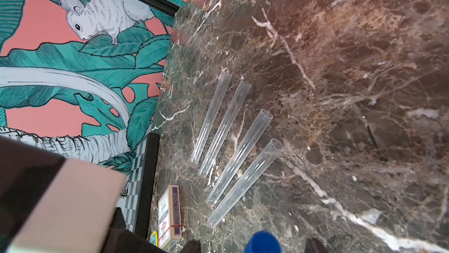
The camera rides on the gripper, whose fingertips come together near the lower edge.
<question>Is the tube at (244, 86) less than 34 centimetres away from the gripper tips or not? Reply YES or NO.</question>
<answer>YES</answer>
